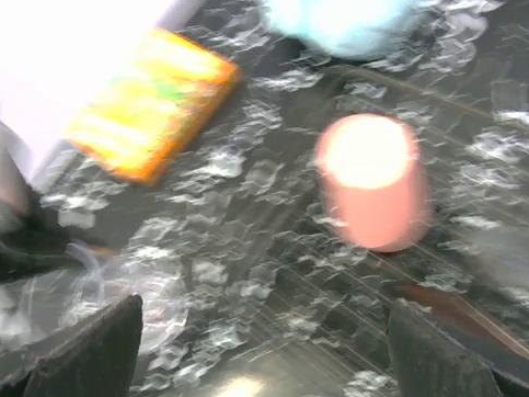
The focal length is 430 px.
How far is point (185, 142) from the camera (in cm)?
57.5
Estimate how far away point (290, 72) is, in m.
0.56
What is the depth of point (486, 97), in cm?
47.0
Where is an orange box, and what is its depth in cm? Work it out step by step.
Pixel: (150, 111)
Edges: (102, 164), (202, 48)
Size in pixels = √((202 − 102)² + (164 − 48)²) = 153 px
True size ≈ 21.2 cm
Distance from the camera = focal length × true size / size in pixels = 430 × 21.2 / 153 = 59.6 cm
